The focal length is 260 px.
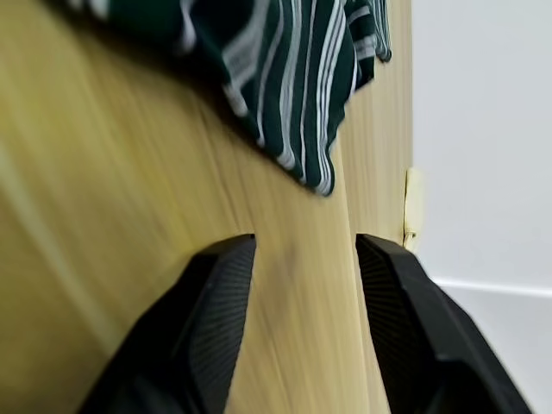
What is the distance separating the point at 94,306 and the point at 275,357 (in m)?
0.09

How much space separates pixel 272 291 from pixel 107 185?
0.08 metres

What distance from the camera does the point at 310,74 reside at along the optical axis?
0.440ft

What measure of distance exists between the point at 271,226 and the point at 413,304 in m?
0.07

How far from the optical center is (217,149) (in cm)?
8.8

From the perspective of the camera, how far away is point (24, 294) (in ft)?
0.17

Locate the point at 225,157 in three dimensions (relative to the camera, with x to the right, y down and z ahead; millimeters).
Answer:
(-18, -23, 92)

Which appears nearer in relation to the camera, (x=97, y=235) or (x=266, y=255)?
(x=97, y=235)

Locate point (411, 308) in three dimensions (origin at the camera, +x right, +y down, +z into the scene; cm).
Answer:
(3.0, 1.9, 5.9)

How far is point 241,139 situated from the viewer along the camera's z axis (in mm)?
97

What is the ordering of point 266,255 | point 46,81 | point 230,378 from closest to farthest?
point 46,81
point 230,378
point 266,255

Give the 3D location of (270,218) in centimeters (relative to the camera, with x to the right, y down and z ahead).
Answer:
(-0.4, -0.2, 11.9)

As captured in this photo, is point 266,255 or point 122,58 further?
point 266,255

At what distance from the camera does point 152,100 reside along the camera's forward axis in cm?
6.9

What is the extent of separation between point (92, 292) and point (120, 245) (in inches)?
0.49

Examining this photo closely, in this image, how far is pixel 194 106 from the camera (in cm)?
7.9

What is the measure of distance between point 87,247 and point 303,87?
0.11m

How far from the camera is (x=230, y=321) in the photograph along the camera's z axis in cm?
7.6

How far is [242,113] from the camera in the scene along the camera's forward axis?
8.9 centimetres

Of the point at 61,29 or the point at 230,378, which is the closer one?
the point at 61,29

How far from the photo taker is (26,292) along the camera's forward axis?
53 mm

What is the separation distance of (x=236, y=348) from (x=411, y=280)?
0.05 m

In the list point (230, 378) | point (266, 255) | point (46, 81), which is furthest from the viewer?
point (266, 255)
